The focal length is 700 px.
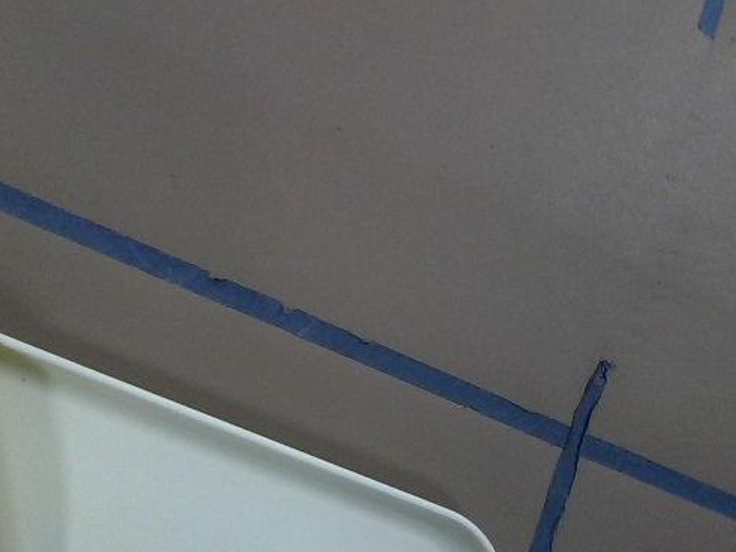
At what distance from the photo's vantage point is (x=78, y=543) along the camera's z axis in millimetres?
244

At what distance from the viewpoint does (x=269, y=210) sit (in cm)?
27.8

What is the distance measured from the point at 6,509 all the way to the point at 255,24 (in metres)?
0.208

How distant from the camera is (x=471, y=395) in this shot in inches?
11.33

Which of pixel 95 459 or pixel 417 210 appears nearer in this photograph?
pixel 95 459

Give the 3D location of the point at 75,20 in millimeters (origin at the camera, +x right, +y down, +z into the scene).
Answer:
(-115, -100, 270)

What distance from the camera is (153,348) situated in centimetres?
26.1

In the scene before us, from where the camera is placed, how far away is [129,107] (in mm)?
271

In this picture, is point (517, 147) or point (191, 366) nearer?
point (191, 366)

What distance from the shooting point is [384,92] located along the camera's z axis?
29.7 cm

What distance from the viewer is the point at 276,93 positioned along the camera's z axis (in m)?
0.285

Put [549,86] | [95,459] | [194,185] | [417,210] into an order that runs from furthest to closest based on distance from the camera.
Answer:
[549,86] > [417,210] > [194,185] > [95,459]

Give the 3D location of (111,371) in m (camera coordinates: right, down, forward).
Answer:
(-0.095, 0.035, 0.256)

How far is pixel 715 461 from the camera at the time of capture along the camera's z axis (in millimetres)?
311

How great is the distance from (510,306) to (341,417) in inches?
3.39

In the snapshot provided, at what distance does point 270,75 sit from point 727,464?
0.853ft

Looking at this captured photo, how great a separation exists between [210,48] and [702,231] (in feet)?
0.762

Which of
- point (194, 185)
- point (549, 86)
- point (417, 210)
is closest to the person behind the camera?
point (194, 185)

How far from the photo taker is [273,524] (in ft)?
0.855

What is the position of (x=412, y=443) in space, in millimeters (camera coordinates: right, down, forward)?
(18, 67, 279)

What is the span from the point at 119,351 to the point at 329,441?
8.7 cm

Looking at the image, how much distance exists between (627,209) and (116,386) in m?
0.228
